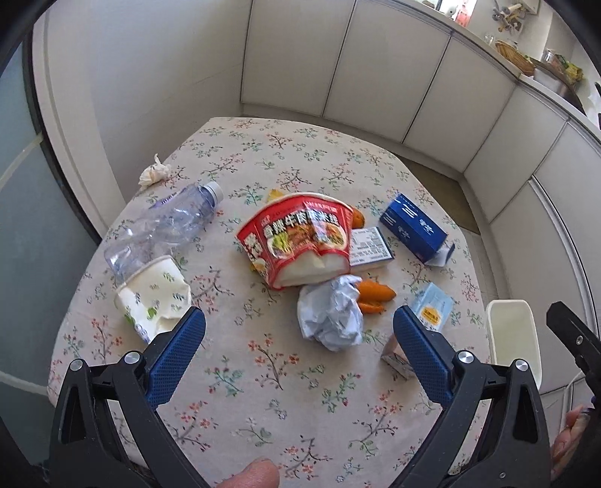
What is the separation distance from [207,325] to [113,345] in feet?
0.41

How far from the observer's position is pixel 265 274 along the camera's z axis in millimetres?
240

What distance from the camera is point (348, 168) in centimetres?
41.5

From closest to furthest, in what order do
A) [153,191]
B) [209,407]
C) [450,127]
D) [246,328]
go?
[209,407] < [246,328] < [153,191] < [450,127]

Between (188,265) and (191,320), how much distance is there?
0.18 m

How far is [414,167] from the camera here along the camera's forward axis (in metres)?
1.01

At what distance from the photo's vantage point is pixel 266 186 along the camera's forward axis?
0.35 m

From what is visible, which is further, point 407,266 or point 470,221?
point 470,221

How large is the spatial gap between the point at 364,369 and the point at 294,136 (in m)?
0.43

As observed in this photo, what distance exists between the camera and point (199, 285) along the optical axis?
246 mm

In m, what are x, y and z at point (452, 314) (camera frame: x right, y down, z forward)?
(0.229, 0.104, 0.284)

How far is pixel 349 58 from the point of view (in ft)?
2.27

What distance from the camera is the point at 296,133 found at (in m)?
0.44

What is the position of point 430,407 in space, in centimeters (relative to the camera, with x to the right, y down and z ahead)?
(16.2, 20.1, 20.1)

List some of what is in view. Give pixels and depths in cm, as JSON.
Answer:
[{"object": "flat box", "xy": [370, 248], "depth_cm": 30.2}, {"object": "noodle cup", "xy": [301, 237], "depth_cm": 23.2}, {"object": "milk carton", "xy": [432, 314], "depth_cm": 24.4}, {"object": "crumpled paper", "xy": [331, 315], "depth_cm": 18.8}]

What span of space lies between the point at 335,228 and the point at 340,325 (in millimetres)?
104

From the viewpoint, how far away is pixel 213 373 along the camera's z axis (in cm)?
19.6

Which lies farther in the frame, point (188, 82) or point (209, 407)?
point (188, 82)
